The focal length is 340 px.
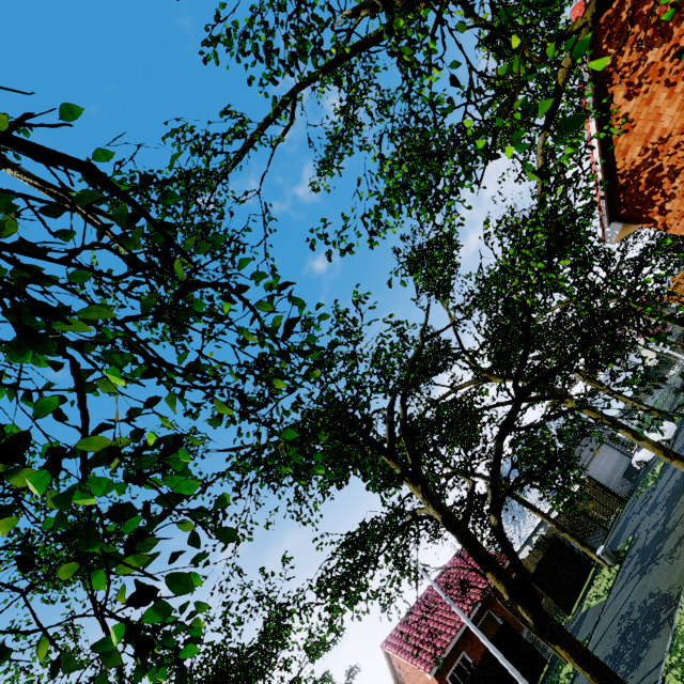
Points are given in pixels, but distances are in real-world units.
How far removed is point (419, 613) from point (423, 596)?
6.30 feet

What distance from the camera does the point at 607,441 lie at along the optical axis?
32219mm

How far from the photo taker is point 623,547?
63.3 ft

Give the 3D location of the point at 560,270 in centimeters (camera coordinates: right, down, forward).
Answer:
(429, -140, 671)

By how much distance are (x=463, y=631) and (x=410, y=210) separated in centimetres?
2904

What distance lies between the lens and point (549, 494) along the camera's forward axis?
32.4 m

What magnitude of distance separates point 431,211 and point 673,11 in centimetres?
319

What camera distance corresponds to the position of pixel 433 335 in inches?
495

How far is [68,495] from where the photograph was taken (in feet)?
4.64

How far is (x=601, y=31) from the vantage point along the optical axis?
954 cm

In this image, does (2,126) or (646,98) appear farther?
(646,98)

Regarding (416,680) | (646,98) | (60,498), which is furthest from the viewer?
(416,680)

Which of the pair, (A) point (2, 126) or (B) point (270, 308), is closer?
(A) point (2, 126)

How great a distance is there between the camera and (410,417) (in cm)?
1523

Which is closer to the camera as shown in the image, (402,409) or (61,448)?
(61,448)

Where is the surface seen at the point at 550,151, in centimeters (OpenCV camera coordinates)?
(460, -420, 754)

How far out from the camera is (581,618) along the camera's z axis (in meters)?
18.0

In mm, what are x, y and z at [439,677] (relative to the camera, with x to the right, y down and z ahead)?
(6139, 21033, 21469)

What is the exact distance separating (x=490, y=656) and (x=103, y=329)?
24.9m

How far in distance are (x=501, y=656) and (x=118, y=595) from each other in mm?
20140

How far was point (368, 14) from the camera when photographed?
7336mm

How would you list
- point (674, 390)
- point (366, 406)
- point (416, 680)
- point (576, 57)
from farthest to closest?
point (674, 390)
point (416, 680)
point (366, 406)
point (576, 57)

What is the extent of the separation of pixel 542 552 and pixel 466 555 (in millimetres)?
9175
